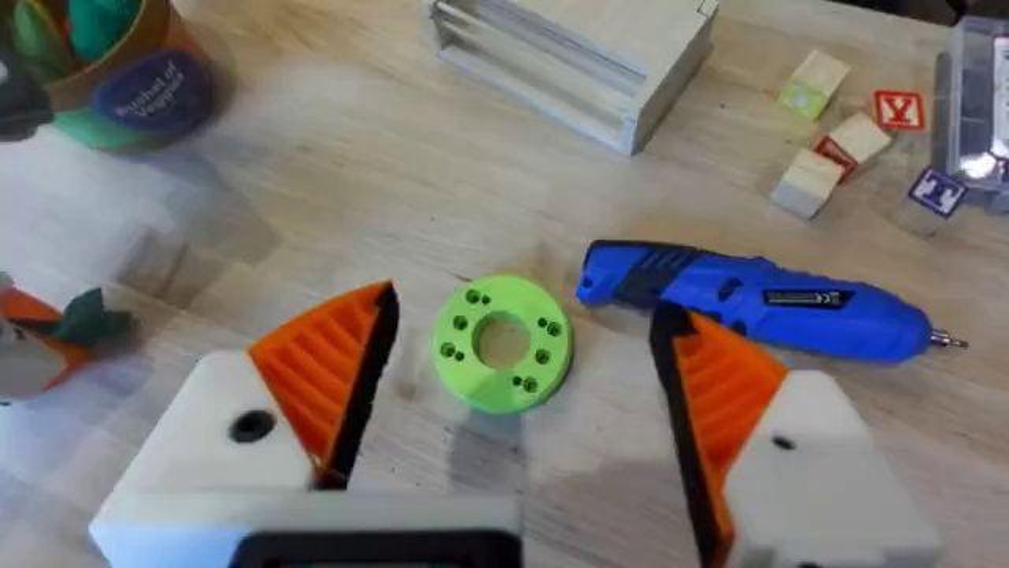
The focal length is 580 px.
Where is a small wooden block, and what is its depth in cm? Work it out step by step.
Location: (896, 109)
Endpoints: (874, 109), (923, 109)
Size in the image = 923 - 874 = 49 px
True size ~ 3.2 cm
Distance from the camera = focal length * true size / size in the image = 580 * 3.2 / 49 = 37.9 cm
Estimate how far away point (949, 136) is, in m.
0.38
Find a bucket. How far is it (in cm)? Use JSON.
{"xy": [122, 82], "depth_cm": 38.6}
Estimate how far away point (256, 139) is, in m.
0.46
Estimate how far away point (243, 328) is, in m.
0.40
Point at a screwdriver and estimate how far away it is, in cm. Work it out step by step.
Location: (757, 297)
Endpoints: (584, 262), (946, 339)
Size in the image = sqrt((946 - 584)**2 + (339 - 262)**2) = 370 px
True size ~ 22.7 cm
Distance from the camera = focal length * true size / size in the image = 580 * 22.7 / 370 = 35.6 cm
